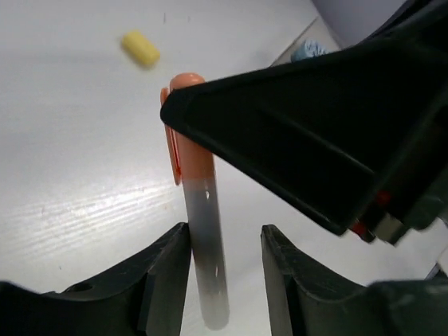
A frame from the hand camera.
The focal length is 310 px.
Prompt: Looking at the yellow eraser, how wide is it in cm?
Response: around 2.5 centimetres

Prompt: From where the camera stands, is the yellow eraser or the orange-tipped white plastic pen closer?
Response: the orange-tipped white plastic pen

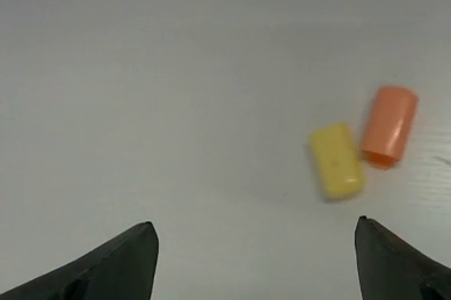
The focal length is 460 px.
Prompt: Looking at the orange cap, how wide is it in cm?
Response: around 2.3 centimetres

